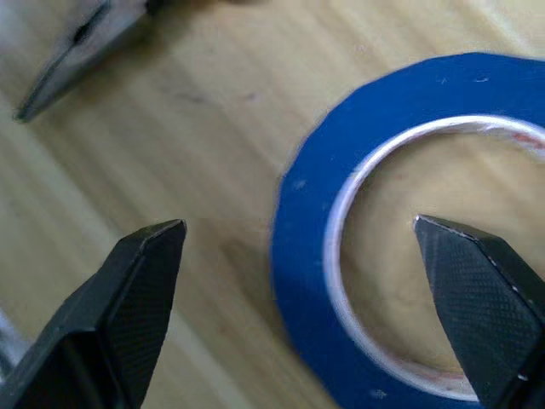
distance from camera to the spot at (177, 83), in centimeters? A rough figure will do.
12

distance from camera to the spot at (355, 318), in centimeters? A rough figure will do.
10

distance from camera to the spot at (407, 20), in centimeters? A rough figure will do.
11

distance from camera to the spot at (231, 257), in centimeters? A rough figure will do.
11

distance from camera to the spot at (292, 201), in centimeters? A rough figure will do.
11

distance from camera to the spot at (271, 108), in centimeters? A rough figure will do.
11

